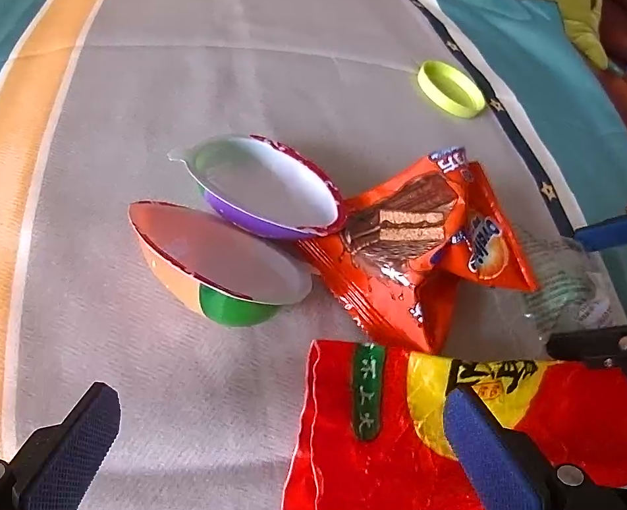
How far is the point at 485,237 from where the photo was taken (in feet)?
0.520

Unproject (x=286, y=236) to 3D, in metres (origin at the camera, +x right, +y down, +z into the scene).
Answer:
(-0.010, -0.007, 0.146)

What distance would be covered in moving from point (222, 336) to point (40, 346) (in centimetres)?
7.1

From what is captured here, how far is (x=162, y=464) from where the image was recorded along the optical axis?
11.6 cm

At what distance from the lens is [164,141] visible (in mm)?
184

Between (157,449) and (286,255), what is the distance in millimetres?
85

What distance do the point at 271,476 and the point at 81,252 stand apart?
114 millimetres

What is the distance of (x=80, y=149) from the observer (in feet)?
0.554

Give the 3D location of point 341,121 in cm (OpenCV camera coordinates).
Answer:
(1.7, -7.7, 22.7)

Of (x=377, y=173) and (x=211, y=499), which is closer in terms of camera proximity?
(x=211, y=499)

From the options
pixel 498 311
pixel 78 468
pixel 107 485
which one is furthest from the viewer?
pixel 498 311

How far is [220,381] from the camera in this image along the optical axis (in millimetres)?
137

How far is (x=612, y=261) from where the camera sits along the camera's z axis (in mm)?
252

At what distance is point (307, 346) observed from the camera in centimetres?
15.3

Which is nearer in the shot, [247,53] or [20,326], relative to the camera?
[20,326]

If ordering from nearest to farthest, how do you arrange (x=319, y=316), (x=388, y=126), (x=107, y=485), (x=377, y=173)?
(x=107, y=485) → (x=319, y=316) → (x=377, y=173) → (x=388, y=126)

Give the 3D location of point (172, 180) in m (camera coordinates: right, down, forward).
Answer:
(-0.063, -0.034, 0.174)

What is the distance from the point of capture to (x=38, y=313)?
12.7 cm

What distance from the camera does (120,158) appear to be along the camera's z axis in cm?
17.2

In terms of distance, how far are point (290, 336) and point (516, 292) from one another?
12.9cm

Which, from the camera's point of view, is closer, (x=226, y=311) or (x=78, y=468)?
(x=78, y=468)

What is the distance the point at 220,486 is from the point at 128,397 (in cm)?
4.5

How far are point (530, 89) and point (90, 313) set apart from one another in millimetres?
421
